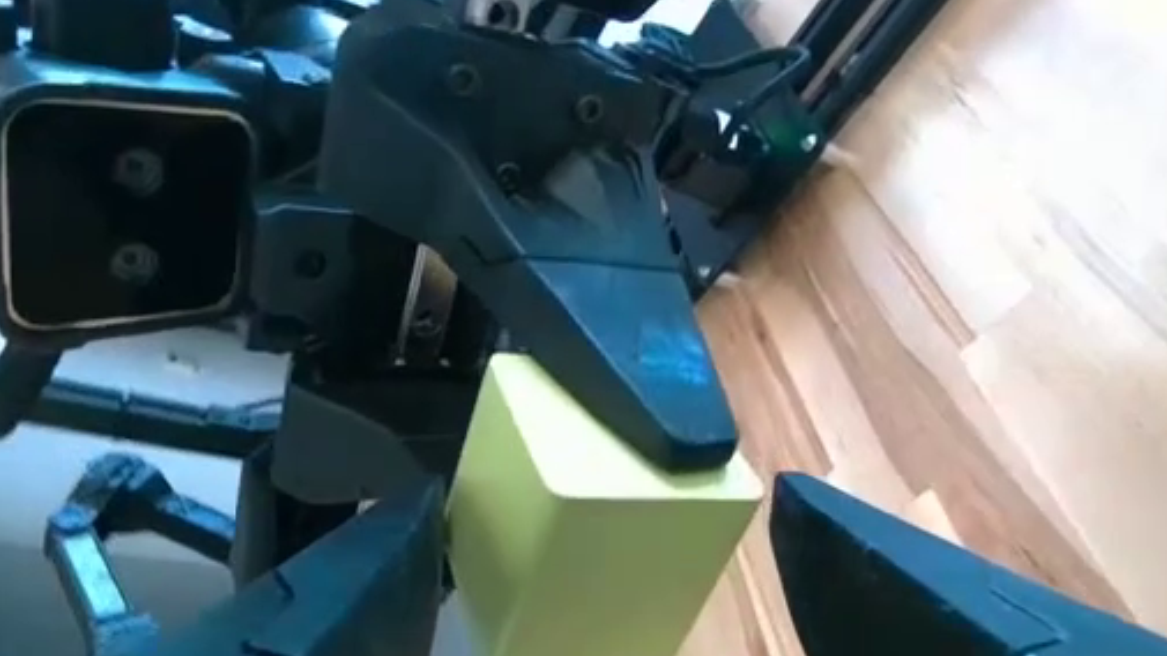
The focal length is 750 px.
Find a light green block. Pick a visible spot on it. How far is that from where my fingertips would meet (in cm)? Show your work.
Where the fingertips would meet: at (620, 506), depth ≈ 10.9 cm
Light green block: at (595, 539), depth ≈ 8.9 cm
Forward = object depth - fingertip depth = 8.9 - 10.9 = -2.0 cm
Right of the fingertips ≈ -0.5 cm
Down from the fingertips ≈ 0.1 cm
Total distance = √(forward² + right² + down²) = √((-2.0)² + (-0.5)² + 0.1²) = 2.1 cm
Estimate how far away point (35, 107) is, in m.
0.111
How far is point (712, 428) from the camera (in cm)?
9.5
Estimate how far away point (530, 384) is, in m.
0.101
